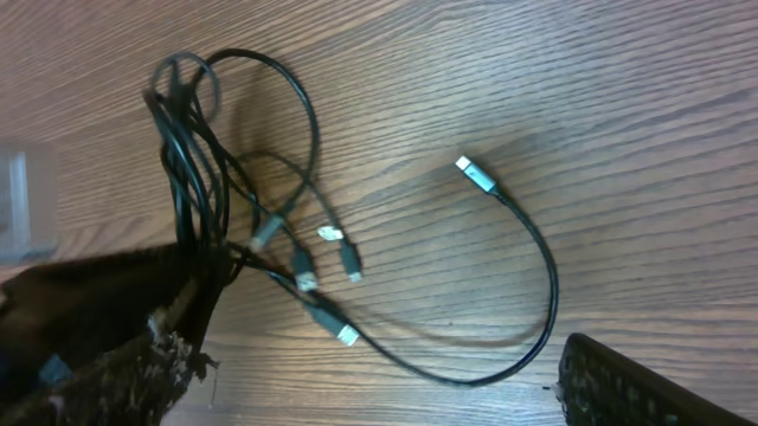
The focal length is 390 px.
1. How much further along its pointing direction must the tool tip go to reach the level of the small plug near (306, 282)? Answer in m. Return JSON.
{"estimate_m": 0.186}
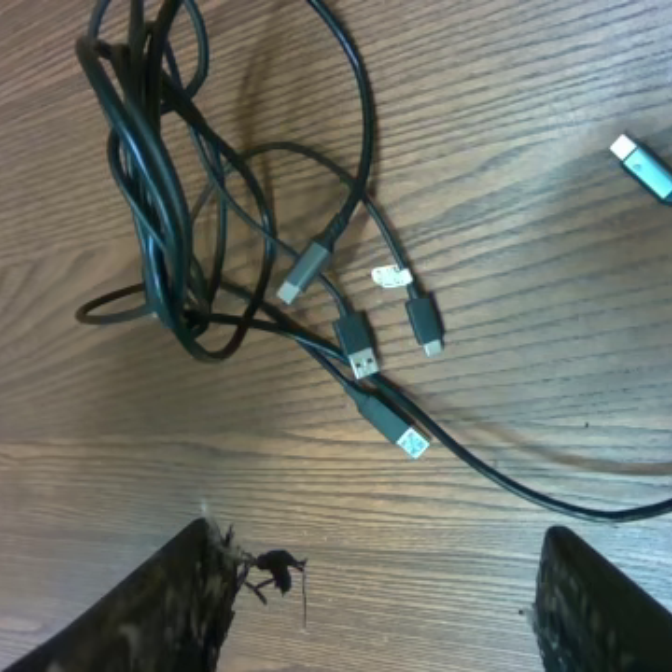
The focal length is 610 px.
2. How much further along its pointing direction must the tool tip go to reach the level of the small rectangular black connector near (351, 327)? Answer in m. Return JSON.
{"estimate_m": 0.194}
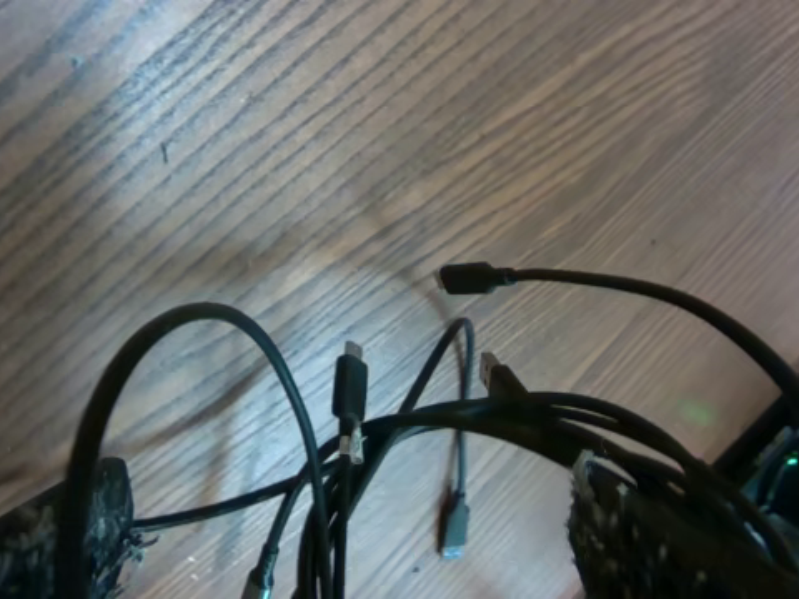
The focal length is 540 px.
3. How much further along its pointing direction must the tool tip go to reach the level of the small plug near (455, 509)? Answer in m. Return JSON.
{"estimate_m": 0.154}
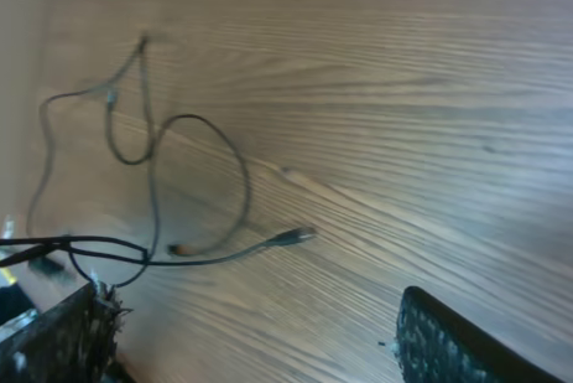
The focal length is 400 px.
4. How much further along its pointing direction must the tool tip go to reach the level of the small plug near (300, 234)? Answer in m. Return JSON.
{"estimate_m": 0.282}
